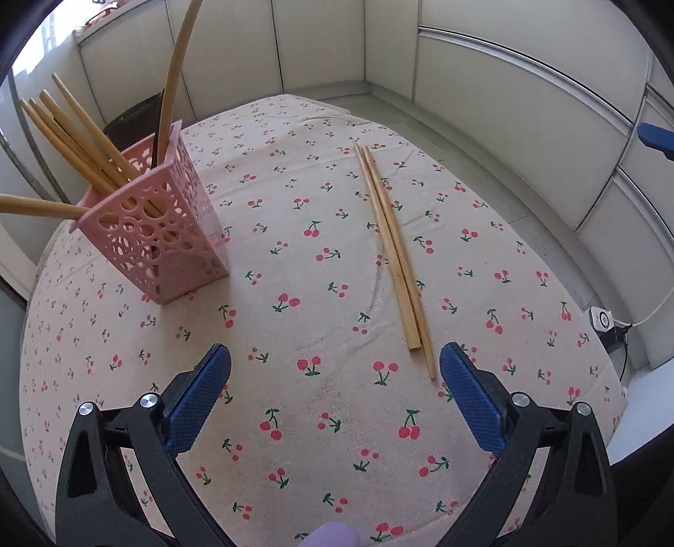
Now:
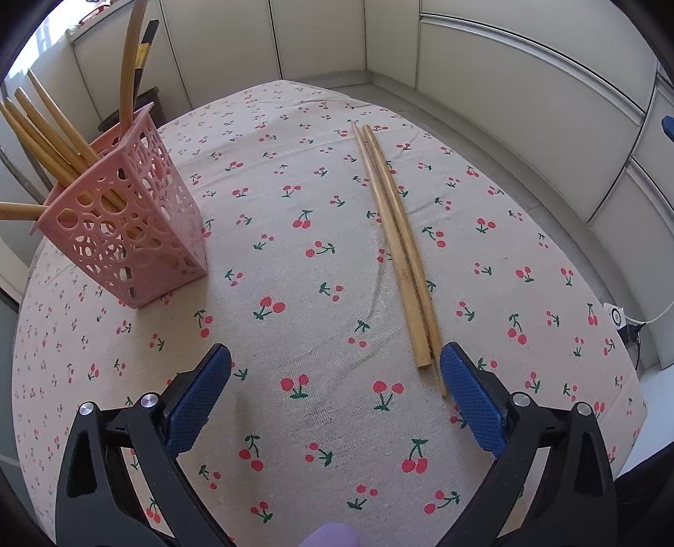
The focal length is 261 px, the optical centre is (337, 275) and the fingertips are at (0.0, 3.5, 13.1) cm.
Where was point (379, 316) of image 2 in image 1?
[378, 310]
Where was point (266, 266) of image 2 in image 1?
[282, 268]
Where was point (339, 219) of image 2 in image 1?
[344, 229]
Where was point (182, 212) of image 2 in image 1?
[206, 219]
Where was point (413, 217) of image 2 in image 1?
[405, 228]
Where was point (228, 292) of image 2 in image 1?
[249, 290]
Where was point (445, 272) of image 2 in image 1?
[432, 274]
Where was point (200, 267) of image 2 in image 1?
[223, 268]
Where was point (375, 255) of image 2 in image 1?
[374, 259]
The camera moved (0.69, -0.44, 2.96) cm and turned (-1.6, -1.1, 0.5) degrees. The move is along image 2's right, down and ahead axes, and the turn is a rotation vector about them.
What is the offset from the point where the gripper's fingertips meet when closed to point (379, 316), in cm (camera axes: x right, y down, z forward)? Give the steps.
Same point in image 1: (378, 310)
Lens distortion: small
Without the rotation = (378, 310) rotated by (1.6, 1.1, -0.5) degrees = (383, 302)
Disparity in y = 302 - 316 = -14 px
Pixels from centre = 302 - 275 = 27 px
Depth = (focal length · move down - pixels from centre · move ahead) / disparity = (261 · (-0.44) - 27 · 2.96) / (-14) = (-114.84 - 79.92) / (-14) = -194.76 / (-14) = 13.9 cm
Right of the camera = (x - centre x) · depth / focal length = (379 - 337) · 13.9 / 261 = 2.2 cm
Down from the camera = (y - centre y) · depth / focal length = (316 - 275) · 13.9 / 261 = 2.2 cm
Offset = (right, down, depth) - fingertips = (2.2, 2.2, 13.9) - (0.0, 3.5, 13.1) = (2.2, -1.3, 0.8) cm
Would the fingertips close on that exact spot? maybe
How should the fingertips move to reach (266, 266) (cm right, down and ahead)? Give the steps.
Same point in image 1: (282, 268)
Lens distortion: small
Without the rotation = (282, 268) rotated by (1.6, 1.1, -0.5) degrees = (287, 261)
Disparity in x = 287 - 266 = 21 px
Pixels from centre = 287 - 337 = -50 px
Depth = (focal length · move right - pixels from centre · move ahead) / disparity = (261 · 0.69 - (-50) · 2.96) / 21 = (180.09 - (-148)) / 21 = 328.09 / 21 = 15.6 cm
Right of the camera = (x - centre x) · depth / focal length = (266 - 337) · 15.6 / 261 = -4.2 cm
Down from the camera = (y - centre y) · depth / focal length = (266 - 275) · 15.6 / 261 = -0.5 cm
Offset = (right, down, depth) - fingertips = (-4.2, -0.5, 15.6) - (0.0, 3.5, 13.1) = (-4.2, -4.0, 2.5) cm
Would the fingertips close on that exact spot? no
